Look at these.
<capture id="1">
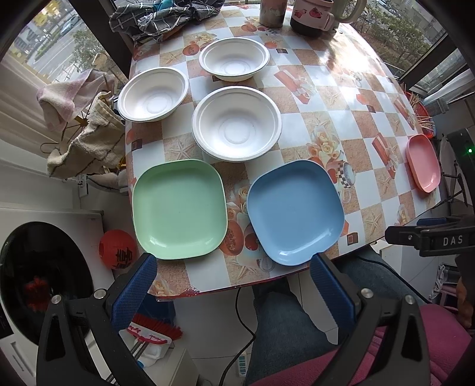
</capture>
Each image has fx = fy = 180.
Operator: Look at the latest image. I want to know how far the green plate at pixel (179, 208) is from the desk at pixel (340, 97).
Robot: 12.7in
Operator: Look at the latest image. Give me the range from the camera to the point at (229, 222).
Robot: 8.9in
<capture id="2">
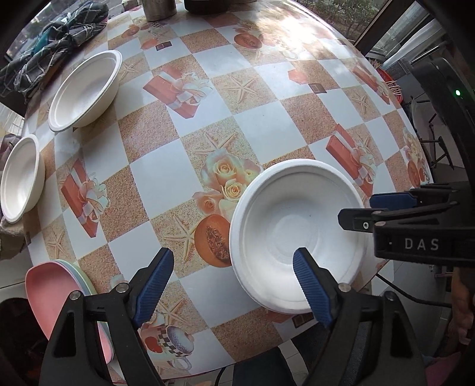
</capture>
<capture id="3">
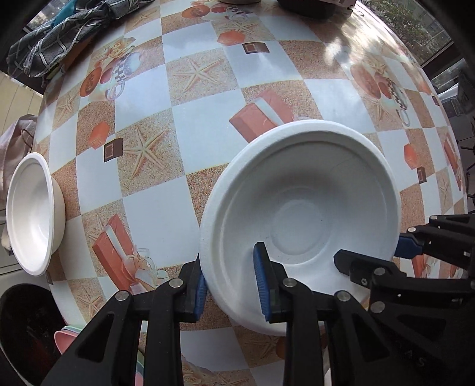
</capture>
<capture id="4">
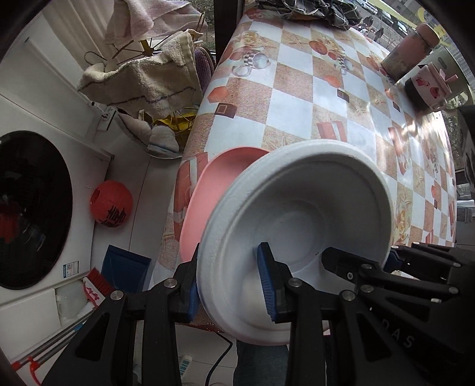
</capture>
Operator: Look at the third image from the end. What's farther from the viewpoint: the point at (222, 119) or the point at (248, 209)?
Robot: the point at (222, 119)
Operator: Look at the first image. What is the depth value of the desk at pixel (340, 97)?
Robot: 9.5in
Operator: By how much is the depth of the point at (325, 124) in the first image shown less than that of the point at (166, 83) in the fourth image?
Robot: 2.0in
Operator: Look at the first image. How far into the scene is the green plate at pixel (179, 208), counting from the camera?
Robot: 9.1in
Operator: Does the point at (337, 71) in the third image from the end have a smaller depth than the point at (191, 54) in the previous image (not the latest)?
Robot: no
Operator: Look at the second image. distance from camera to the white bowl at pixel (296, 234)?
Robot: 6.7in
